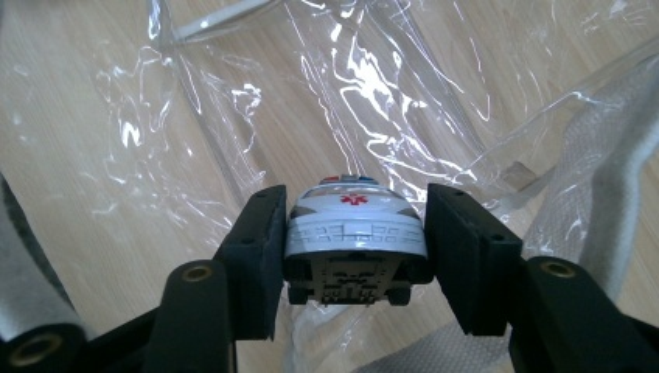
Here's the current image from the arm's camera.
how far away is the spot at pixel (x=274, y=94) from the camera in this shot
I need it in centimeters. A rough figure will do. Leave out the unit.
27
Give me the range from the camera to the spot at pixel (x=123, y=159). I need it in centimeters. A rough figure will do. Leave out the unit.
25
Which one is closer to the lens, the spot at pixel (x=509, y=140) or the spot at pixel (x=285, y=238), in this image?
spot at pixel (x=285, y=238)
What distance is the spot at pixel (x=56, y=112) from the camera at? I need it in centimeters. A rough figure will do. Leave out the unit.
25
Need the closer of the spot at pixel (x=510, y=20) and the toy car at pixel (x=356, y=233) to the camera.
toy car at pixel (x=356, y=233)
Depth to the spot at pixel (x=275, y=356), please. I need it in centimeters. A rough figure will do. Leave out the unit.
24
Please give distance of the toy car at pixel (x=356, y=233) from the spot at pixel (x=285, y=238). I need it in centimeters. A rough figure will do. Leave out the unit.
2
